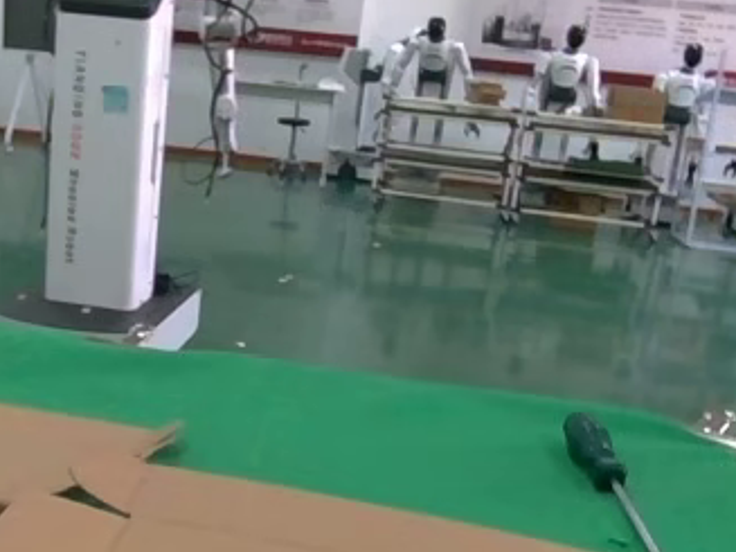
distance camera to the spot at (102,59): 241 centimetres.
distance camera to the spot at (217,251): 452 centimetres.
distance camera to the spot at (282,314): 368 centimetres.
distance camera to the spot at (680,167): 636 centimetres.
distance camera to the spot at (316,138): 669 centimetres.
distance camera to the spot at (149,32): 240 centimetres.
